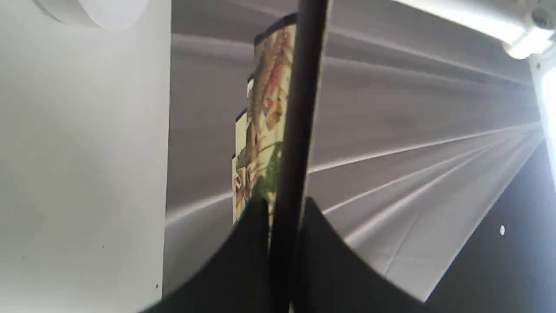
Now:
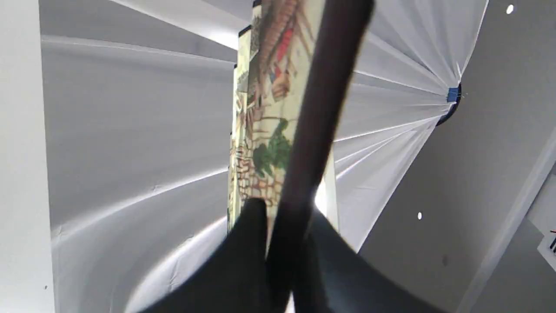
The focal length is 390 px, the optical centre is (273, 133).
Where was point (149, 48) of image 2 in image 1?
[240, 45]
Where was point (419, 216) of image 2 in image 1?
[502, 231]
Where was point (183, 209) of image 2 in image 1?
hidden
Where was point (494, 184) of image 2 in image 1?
out of view
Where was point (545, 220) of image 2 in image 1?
out of view
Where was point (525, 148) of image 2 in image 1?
out of view
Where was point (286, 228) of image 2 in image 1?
on the gripper
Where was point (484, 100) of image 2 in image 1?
out of view
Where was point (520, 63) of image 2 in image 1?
out of view
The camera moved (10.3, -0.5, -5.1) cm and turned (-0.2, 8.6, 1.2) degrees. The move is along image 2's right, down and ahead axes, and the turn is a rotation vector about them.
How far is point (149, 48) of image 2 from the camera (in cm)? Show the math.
Match in image 1: (240, 45)
Lens distortion: small
Corrected for the turn = (240, 45) rotated by (0.2, -8.6, -1.2) degrees = (178, 43)
Parallax in x = 178 - 149 = 29 px
Pixels from centre = 178 - 273 = -95 px
Depth = (focal length × move right - pixels from centre × move ahead) / parallax = (390 × 10.3 - (-95) × (-5.1)) / 29 = (4017 - 484.5) / 29 = 3532.5 / 29 = 121.8 cm
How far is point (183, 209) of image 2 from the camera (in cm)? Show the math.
Match in image 1: hidden, so can't triangulate
Estimated depth ≈ 156.6 cm
